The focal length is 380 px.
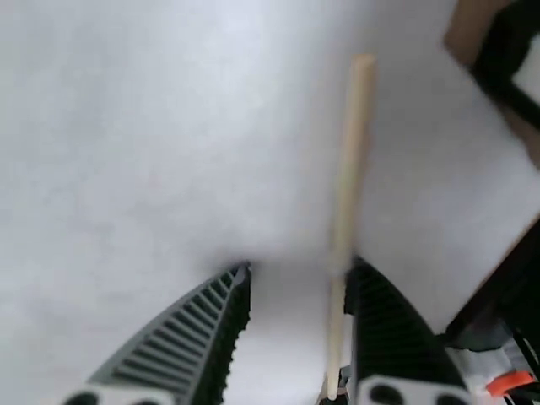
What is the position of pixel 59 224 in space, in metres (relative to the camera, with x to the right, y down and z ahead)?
(-0.055, 0.005, 0.100)

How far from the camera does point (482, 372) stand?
0.197 m

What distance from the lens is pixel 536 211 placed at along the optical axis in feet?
0.425

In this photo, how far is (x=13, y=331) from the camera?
0.126 metres

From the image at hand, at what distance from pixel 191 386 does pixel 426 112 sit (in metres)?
0.084

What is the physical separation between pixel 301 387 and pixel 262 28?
18.6 centimetres

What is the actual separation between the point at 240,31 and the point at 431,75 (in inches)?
1.80

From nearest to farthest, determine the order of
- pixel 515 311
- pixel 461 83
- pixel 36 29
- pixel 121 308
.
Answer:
pixel 36 29 → pixel 461 83 → pixel 121 308 → pixel 515 311

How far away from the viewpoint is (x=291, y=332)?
159mm

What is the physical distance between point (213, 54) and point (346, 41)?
2.8cm

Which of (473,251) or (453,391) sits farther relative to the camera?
(473,251)

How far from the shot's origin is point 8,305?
0.117 meters

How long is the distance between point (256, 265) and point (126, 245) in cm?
4.1

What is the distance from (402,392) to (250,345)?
93 millimetres

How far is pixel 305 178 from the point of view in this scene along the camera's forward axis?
0.102 m

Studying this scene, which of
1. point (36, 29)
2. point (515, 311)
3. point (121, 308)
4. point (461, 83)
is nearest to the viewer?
point (36, 29)

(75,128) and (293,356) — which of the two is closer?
(75,128)

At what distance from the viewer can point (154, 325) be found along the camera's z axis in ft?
0.318

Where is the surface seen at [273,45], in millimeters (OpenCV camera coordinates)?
(1, -32, 78)

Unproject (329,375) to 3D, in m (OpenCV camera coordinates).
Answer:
(0.030, 0.087, 0.194)

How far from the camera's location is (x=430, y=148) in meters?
0.104

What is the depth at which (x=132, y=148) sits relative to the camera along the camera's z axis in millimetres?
87

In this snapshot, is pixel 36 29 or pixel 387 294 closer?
pixel 36 29
